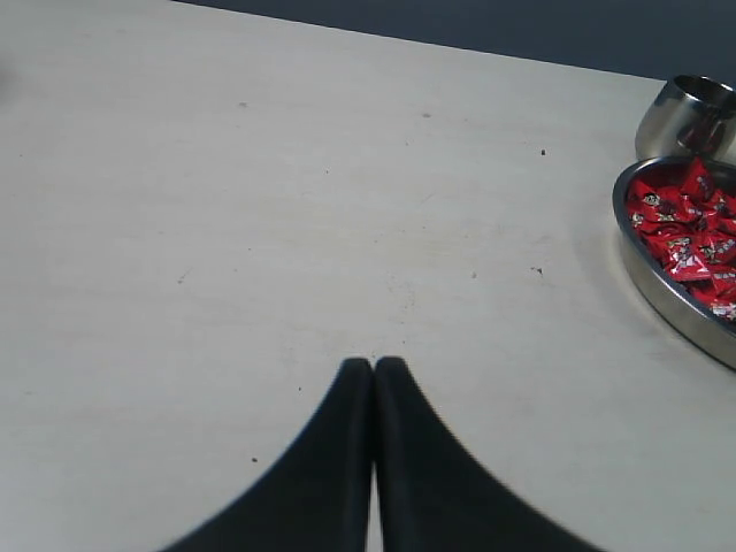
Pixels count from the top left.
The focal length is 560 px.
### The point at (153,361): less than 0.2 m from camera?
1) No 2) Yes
1

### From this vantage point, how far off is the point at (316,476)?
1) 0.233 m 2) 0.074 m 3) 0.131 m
2

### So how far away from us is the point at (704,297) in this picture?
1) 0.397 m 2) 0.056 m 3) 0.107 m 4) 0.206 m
1

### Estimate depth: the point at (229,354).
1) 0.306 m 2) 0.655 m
1

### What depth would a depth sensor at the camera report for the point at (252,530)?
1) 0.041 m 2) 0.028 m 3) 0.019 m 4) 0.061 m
4

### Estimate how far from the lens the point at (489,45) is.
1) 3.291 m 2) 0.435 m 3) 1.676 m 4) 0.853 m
4

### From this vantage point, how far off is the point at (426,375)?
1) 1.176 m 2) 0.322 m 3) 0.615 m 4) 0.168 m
2

